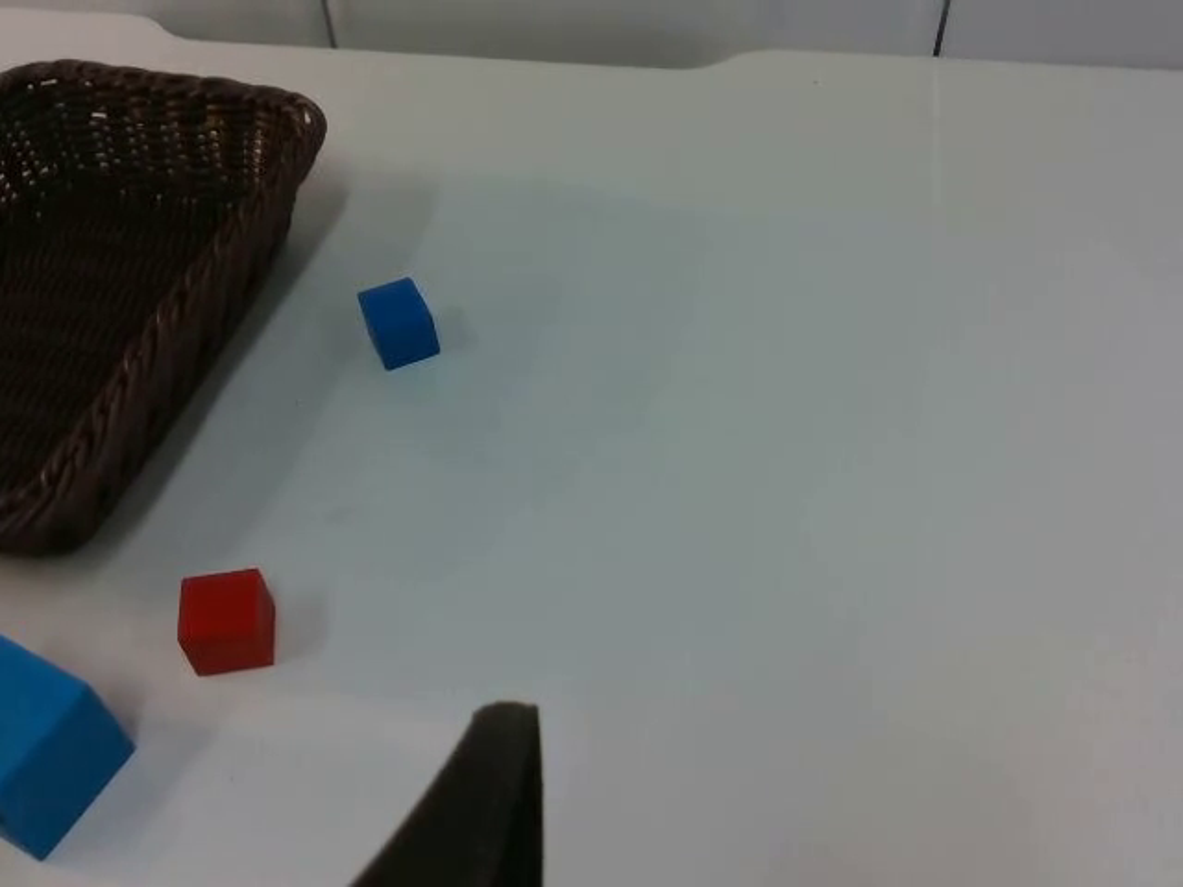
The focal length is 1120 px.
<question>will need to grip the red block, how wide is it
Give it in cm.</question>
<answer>3.6</answer>
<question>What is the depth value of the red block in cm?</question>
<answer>42.4</answer>
